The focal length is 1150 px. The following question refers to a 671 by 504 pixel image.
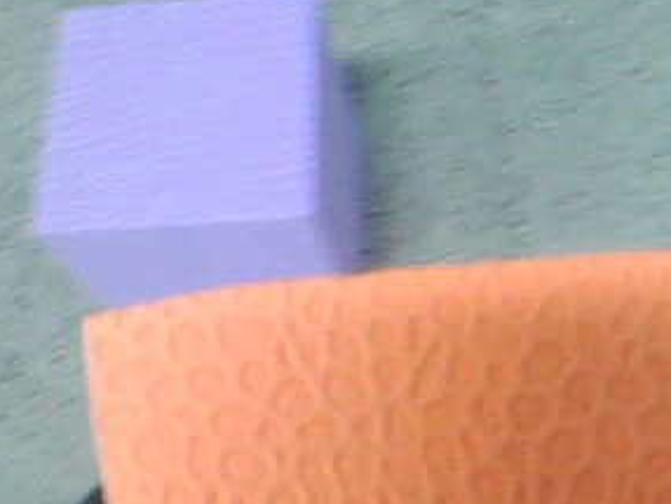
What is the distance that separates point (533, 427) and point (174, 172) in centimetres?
16.4

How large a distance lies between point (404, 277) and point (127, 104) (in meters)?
0.171

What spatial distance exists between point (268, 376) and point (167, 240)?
0.506 feet

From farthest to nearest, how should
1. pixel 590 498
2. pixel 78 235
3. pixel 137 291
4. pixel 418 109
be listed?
pixel 418 109
pixel 137 291
pixel 78 235
pixel 590 498

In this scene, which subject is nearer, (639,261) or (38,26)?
(639,261)

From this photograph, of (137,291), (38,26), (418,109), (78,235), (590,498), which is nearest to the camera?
(590,498)

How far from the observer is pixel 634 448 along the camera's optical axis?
9.6cm

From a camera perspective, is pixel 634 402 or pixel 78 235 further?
pixel 78 235

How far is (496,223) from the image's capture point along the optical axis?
294mm

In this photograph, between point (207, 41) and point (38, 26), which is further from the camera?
point (38, 26)

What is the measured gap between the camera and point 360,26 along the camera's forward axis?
0.331 metres

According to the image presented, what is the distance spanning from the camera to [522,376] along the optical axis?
9.7 centimetres

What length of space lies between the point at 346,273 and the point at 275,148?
36mm

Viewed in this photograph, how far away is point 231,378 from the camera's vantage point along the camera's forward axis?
0.098m

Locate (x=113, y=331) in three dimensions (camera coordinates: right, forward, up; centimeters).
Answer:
(-1.9, 10.0, -0.7)

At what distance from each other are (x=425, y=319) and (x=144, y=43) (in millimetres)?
184

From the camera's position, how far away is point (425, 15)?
0.329m

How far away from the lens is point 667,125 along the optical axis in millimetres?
299

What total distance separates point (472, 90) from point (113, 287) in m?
0.112

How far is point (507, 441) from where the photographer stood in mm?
96

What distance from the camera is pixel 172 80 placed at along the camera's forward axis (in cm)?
26.0

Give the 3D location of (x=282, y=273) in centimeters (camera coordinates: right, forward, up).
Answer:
(-1.2, 25.9, -0.5)

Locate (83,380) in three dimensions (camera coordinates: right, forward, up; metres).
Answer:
(-0.064, 0.298, -0.033)
